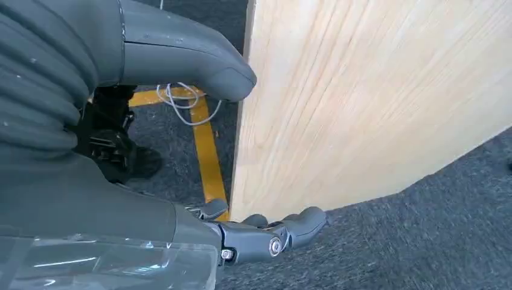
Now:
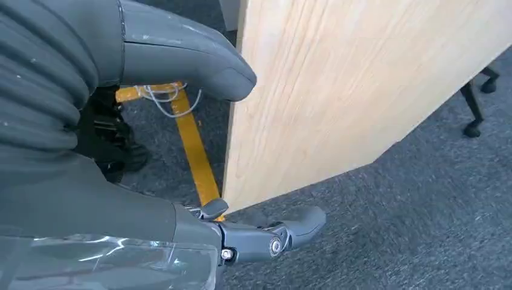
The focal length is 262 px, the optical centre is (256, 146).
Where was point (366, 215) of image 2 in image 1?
[386, 252]
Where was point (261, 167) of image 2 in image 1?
[271, 194]
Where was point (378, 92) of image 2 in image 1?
[413, 126]
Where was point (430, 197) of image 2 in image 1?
[464, 239]
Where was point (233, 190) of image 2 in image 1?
[240, 213]
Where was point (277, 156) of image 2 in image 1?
[290, 184]
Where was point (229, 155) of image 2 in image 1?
[234, 182]
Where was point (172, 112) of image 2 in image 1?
[191, 120]
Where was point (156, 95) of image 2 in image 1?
[176, 100]
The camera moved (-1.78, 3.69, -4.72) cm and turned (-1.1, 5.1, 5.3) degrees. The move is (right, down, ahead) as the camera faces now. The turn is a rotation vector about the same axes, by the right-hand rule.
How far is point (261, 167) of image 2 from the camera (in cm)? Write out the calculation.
In image 1: (271, 194)
Lens distortion: small
Without the rotation = (271, 194) rotated by (1.1, -5.1, -5.3) degrees = (252, 188)
Disparity in y = 188 - 167 = 21 px
Pixels from centre = 188 - 146 = 42 px
Depth = (focal length · move down - pixels from centre · move ahead) / disparity = (262 · 3.69 - 42 · (-4.72)) / 21 = (966.78 - (-198.24)) / 21 = 1165.02 / 21 = 55.5 cm
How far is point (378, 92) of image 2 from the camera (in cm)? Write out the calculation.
In image 1: (413, 126)
Lens distortion: small
Without the rotation = (413, 126) rotated by (1.1, -5.1, -5.3) degrees = (381, 109)
Disparity in y = 109 - 92 = 17 px
Pixels from centre = 109 - 146 = -37 px
Depth = (focal length · move down - pixels from centre · move ahead) / disparity = (262 · 3.69 - (-37) · (-4.72)) / 17 = (966.78 - 174.64) / 17 = 792.14 / 17 = 46.6 cm
